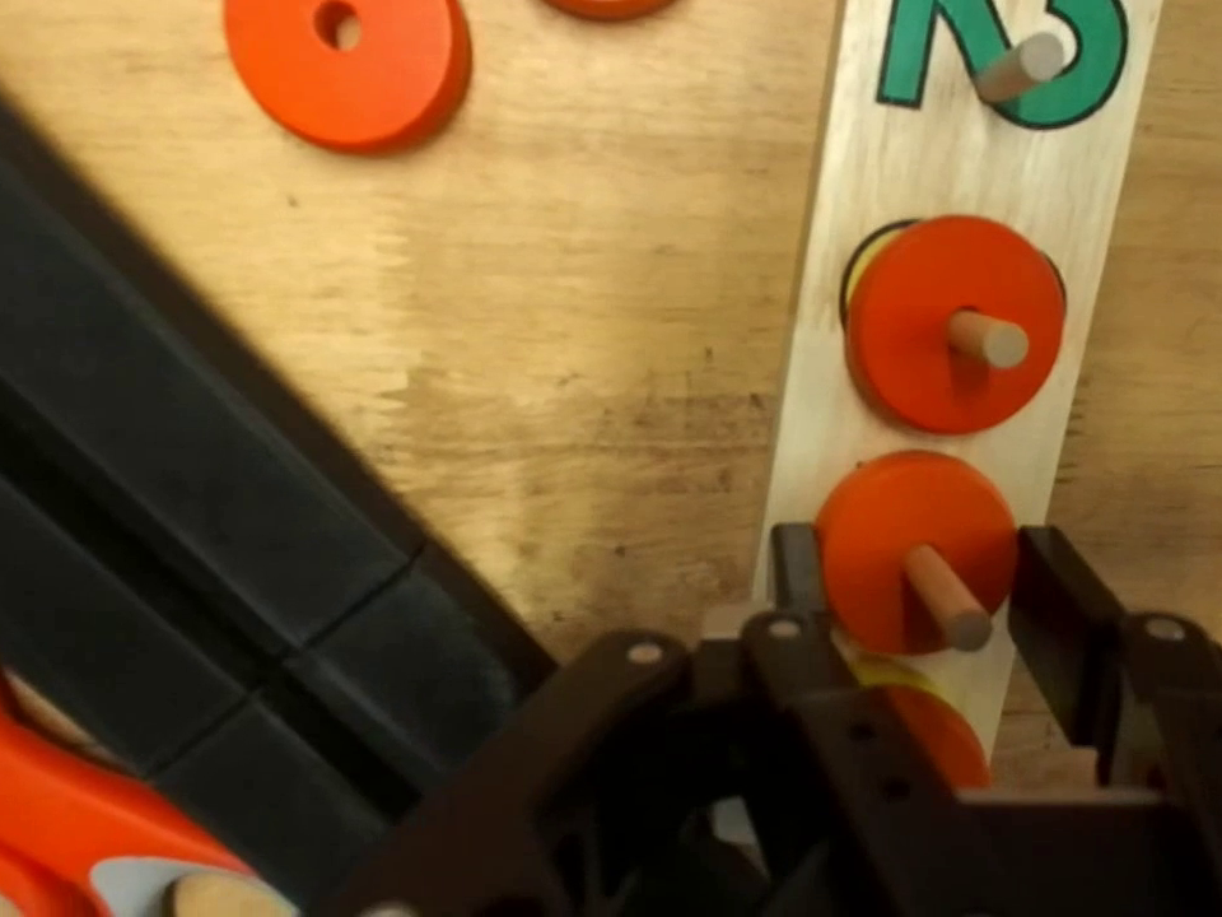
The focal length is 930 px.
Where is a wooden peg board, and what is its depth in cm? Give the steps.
Location: (931, 154)
Endpoints: (801, 274), (1089, 320)
Span in the image = sqrt((1089 - 801)^2 + (320 - 274)^2) = 292 px
Physical span: about 5.5 cm
Depth = focal length * physical span / span in the image = 930 * 5.5 / 292 = 17.5 cm
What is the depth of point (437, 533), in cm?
17.9
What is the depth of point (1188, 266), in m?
0.18
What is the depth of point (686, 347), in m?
0.17
